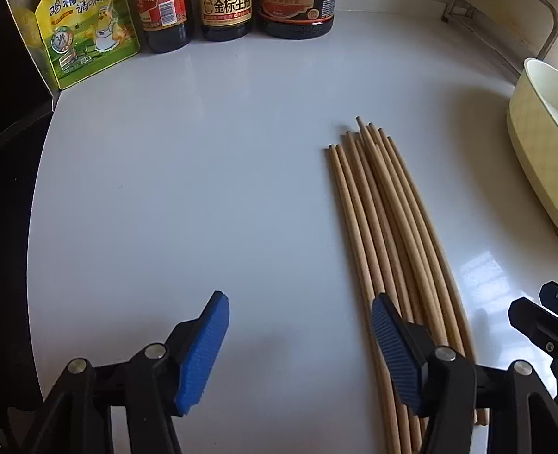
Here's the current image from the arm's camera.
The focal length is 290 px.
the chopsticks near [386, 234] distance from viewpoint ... 0.18 m
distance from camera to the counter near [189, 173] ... 0.20 m
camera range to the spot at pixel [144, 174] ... 0.20 m
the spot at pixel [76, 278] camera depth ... 0.17 m
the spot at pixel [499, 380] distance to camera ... 0.06 m
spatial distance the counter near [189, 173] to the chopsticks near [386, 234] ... 0.15 m
